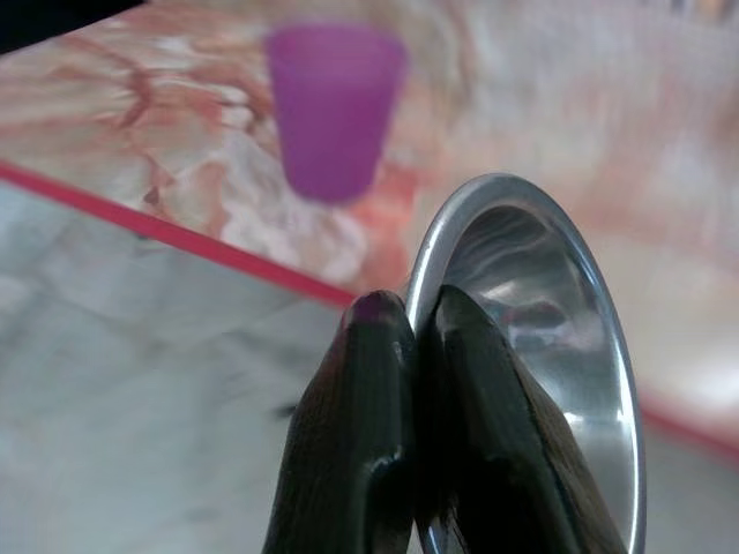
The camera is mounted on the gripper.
farther item, point (617, 514) vs point (522, 149) = Point (522, 149).
point (245, 189) vs point (564, 98) farther = Point (564, 98).
point (117, 211) distance to camera = 0.245 metres.
